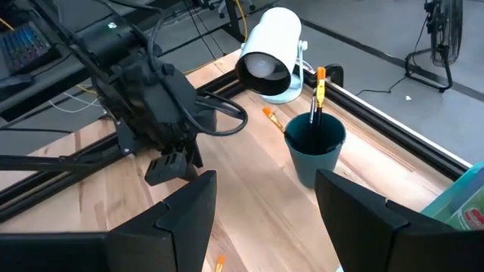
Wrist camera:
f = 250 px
How far must I translate sideways so my jaws align with the dark teal plastic cup seen at (311, 159)?
It comes to 7.4 centimeters to the right.
Could you estimate how far the dark teal plastic cup seen at (311, 159) is from the camera?
The dark teal plastic cup seen at (311, 159) sits about 31.8 centimeters away.
